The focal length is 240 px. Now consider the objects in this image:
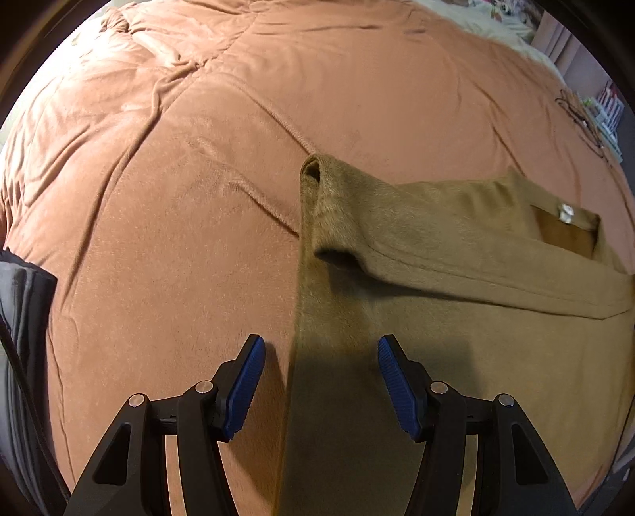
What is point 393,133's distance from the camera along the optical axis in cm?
17.7

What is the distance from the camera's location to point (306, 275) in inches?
5.16

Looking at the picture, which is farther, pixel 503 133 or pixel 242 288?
pixel 503 133

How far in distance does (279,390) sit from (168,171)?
184 mm

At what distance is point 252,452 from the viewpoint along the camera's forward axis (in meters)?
0.11

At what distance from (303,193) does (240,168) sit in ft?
0.19

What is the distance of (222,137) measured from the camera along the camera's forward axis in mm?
174

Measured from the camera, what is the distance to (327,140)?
171 millimetres

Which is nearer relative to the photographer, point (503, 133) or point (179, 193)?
point (179, 193)

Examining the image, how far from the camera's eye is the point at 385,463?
0.10 m

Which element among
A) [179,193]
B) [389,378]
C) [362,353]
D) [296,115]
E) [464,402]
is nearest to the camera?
[464,402]

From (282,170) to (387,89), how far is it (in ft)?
0.54

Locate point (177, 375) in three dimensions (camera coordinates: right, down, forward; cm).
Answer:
(-8.3, 6.0, 11.8)

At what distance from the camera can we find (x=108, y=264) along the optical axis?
0.452ft

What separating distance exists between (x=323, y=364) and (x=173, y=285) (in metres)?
0.10

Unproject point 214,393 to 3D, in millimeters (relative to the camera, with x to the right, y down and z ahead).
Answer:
(-35, 40, 71)

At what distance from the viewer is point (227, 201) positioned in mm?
151

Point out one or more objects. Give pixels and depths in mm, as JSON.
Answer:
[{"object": "orange blanket", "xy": [199, 199], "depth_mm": 152}]
